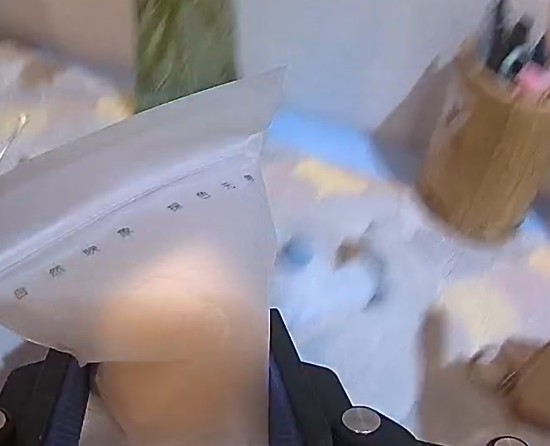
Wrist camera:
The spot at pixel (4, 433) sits 6.9 cm from the camera.
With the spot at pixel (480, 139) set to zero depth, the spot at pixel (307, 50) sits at 9.8 cm.
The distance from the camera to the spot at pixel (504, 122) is 29.0 cm.
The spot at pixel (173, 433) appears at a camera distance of 10.4 cm.
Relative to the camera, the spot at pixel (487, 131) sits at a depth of 30.0 cm.
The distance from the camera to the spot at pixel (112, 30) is 45.3 cm.
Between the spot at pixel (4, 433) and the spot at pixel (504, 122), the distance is 30.3 cm.
